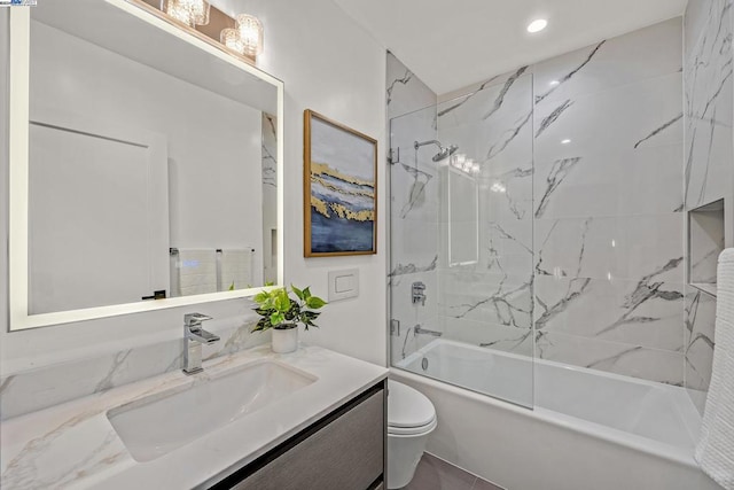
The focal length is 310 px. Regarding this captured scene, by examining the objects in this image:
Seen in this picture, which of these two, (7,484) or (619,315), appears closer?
(7,484)

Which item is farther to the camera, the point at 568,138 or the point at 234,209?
the point at 568,138

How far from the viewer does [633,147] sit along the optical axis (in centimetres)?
190

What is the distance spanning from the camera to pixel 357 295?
1.78m

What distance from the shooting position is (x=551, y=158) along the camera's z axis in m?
2.14

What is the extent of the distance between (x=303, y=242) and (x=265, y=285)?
0.27 metres

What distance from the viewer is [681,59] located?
1.79 meters

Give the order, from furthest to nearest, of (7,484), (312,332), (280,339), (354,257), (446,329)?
(446,329)
(354,257)
(312,332)
(280,339)
(7,484)

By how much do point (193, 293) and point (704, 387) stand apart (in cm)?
237

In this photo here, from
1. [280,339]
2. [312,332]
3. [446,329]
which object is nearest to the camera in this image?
[280,339]

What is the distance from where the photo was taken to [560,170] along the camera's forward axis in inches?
83.0

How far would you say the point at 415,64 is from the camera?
2230mm

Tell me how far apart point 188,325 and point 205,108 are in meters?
0.79

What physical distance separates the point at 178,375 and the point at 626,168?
8.45 ft

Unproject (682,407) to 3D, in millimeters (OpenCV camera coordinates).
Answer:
(1671, 861, 1623)

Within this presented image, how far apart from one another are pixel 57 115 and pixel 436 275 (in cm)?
215

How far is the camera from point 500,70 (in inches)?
90.5

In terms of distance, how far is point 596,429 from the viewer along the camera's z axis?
1.40m

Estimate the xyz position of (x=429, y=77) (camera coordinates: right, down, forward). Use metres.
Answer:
(0.49, -1.31, 2.41)

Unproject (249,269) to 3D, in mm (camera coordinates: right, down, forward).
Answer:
(-487, 100, 1271)

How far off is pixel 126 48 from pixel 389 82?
1.53m

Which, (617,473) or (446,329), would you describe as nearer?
(617,473)

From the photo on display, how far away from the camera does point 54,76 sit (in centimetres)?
82
